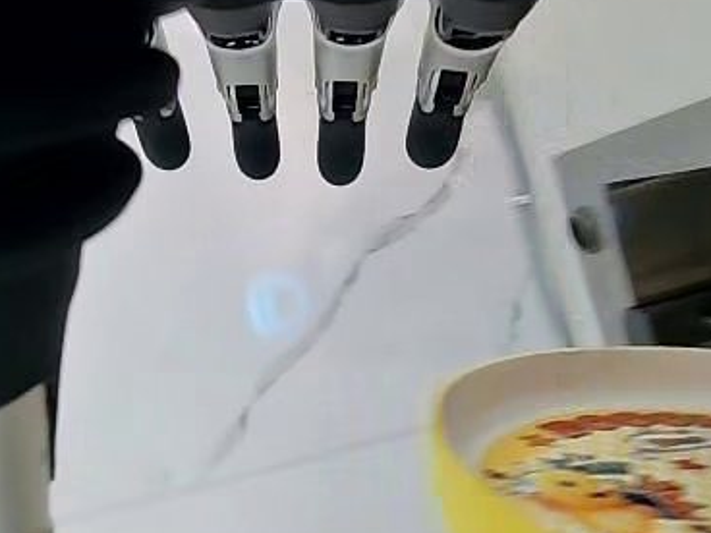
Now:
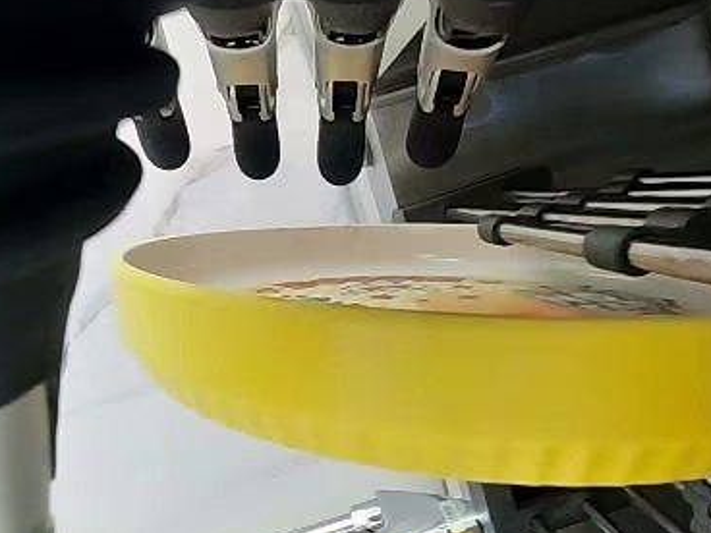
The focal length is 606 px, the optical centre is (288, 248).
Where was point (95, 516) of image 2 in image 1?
out of view
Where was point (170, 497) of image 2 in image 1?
out of view
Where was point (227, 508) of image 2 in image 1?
out of view
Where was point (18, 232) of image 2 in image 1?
on the gripper
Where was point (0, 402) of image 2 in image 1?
on the gripper
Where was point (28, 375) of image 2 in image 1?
on the gripper
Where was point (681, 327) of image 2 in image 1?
out of view
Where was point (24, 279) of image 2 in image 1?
on the gripper
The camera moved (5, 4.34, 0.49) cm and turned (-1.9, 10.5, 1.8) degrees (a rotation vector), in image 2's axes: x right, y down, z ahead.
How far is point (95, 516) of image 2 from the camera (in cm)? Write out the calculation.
Match in image 1: out of view, so can't triangulate
Depth ~ 51.0 cm
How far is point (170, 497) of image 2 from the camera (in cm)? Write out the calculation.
Match in image 1: out of view, so can't triangulate
Depth ~ 51.1 cm
